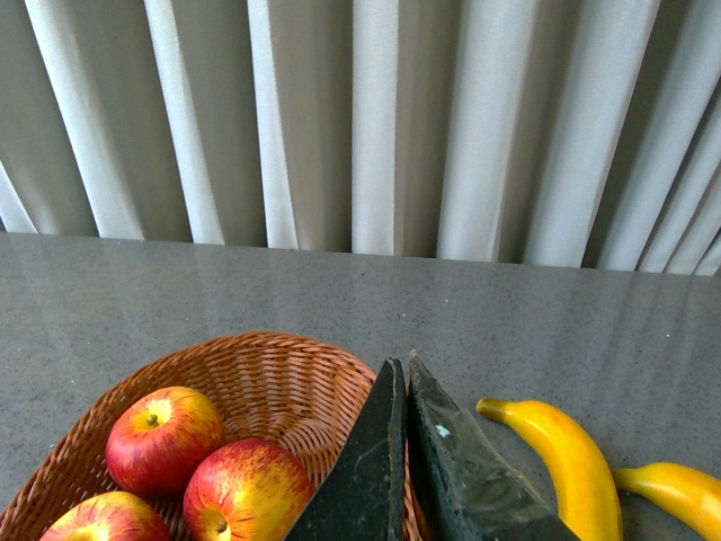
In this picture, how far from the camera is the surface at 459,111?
The estimated depth of the surface at 459,111 from the camera is 58.0 centimetres.
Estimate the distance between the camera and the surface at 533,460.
The distance between the lens and the surface at 533,460 is 38.0 centimetres.
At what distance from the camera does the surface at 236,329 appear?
By my estimate, the surface at 236,329 is 52.8 centimetres from the camera.
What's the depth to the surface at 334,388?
The surface at 334,388 is at a depth of 37.9 centimetres.
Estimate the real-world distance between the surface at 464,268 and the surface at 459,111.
The straight-line distance between the surface at 464,268 and the surface at 459,111 is 21.9 centimetres.
